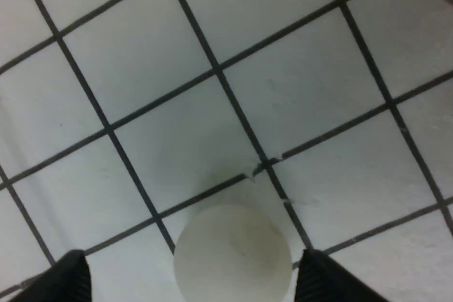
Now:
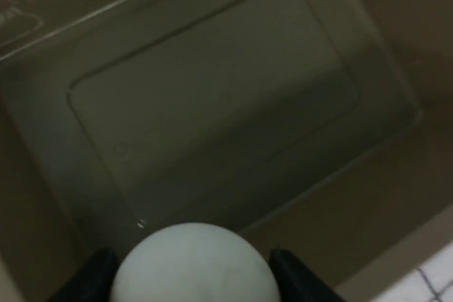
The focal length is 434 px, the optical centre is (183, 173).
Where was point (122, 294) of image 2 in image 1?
moved
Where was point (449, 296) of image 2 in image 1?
out of view
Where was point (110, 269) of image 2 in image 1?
on the gripper
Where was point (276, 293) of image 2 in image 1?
on the gripper
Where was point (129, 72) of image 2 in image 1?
out of view
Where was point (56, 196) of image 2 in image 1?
out of view
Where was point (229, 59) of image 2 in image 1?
out of view
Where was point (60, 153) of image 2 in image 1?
out of view
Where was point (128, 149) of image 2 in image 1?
out of view
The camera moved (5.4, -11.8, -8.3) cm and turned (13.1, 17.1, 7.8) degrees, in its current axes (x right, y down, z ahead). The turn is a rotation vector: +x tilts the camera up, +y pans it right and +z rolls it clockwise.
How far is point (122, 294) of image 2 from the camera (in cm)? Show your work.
In image 1: it moved, so can't triangulate
Depth by eye ~ 9.3 cm
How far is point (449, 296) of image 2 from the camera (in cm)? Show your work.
In image 1: out of view, so can't triangulate
Depth by eye ~ 29.0 cm
